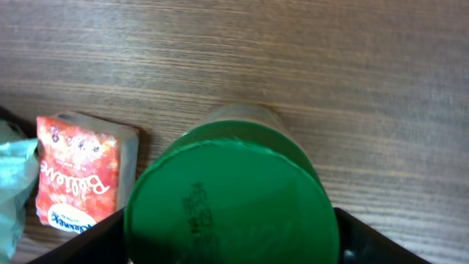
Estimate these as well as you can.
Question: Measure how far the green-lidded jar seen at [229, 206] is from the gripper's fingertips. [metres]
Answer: I estimate 0.029 metres.

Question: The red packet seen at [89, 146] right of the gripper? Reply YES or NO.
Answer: NO

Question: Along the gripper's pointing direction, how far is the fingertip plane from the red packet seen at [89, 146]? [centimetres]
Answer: I'd say 4.3 centimetres.

